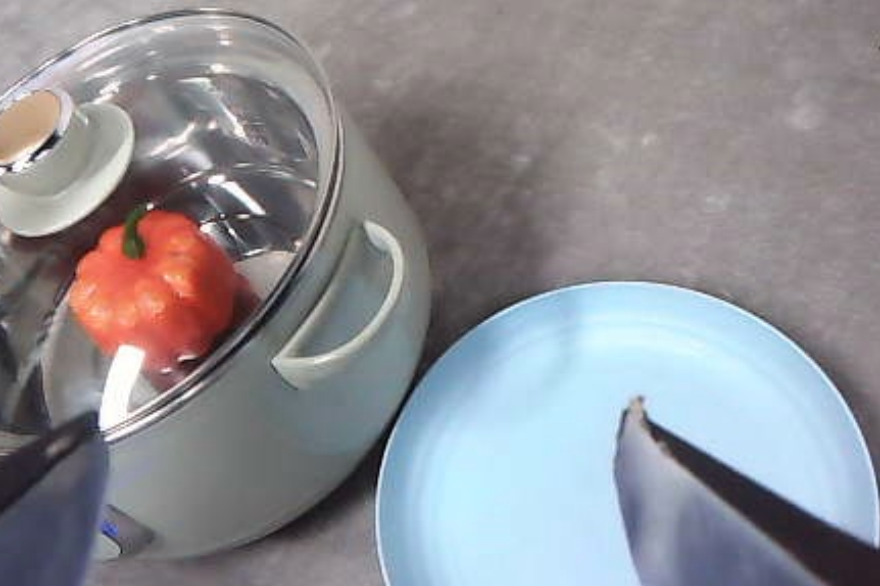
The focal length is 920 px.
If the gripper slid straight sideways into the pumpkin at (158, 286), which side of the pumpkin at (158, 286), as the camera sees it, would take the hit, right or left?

right

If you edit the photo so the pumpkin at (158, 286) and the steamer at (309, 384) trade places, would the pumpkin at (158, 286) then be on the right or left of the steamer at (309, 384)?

right

